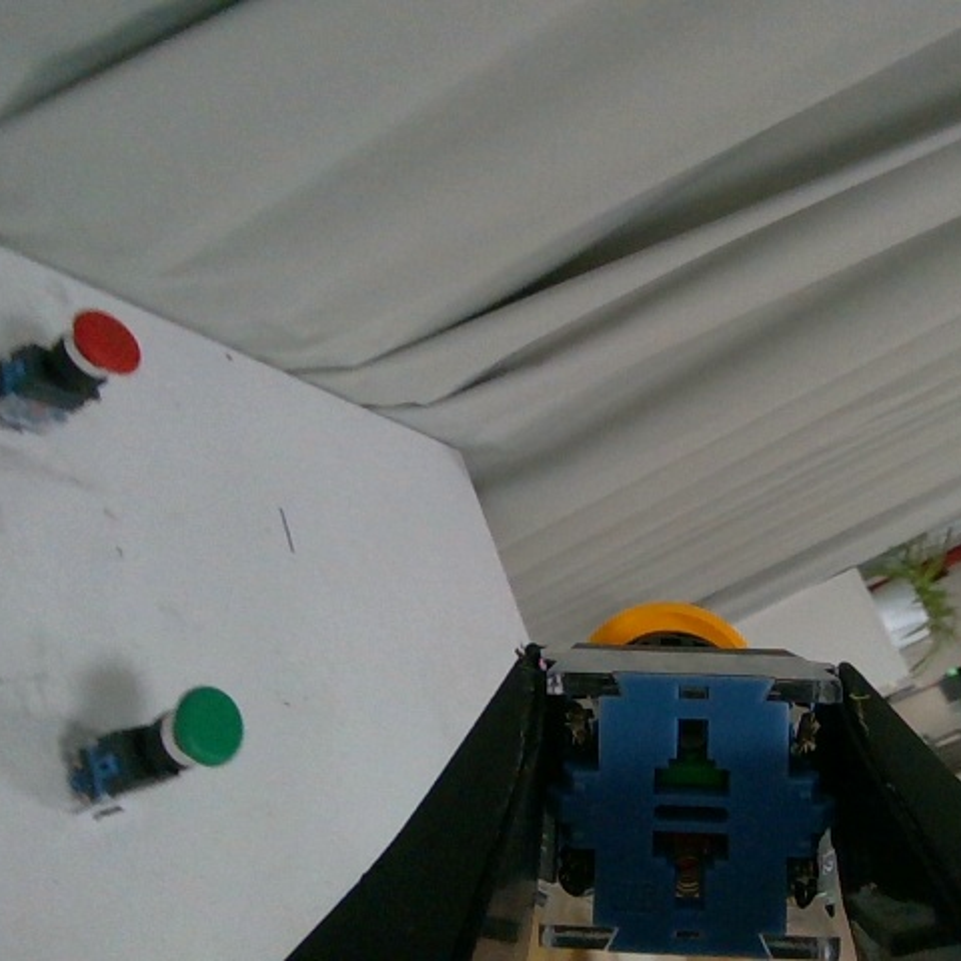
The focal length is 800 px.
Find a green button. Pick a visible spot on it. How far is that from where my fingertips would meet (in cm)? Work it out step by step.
Where the fingertips would meet: pixel (673, 659), depth ≈ 10.2 cm
Green button: pixel (209, 719), depth ≈ 36.4 cm
Ahead = object depth − fingertip depth = 36.4 − 10.2 = 26.2 cm
Right of the fingertips ≈ -19.0 cm
Down from the fingertips ≈ 8.3 cm
Total distance = √(ahead² + right² + down²) = √(26.2² + (-19.0)² + 8.3²) = 33.4 cm
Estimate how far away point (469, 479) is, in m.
1.017
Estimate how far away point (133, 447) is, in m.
0.496
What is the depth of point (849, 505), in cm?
148.1
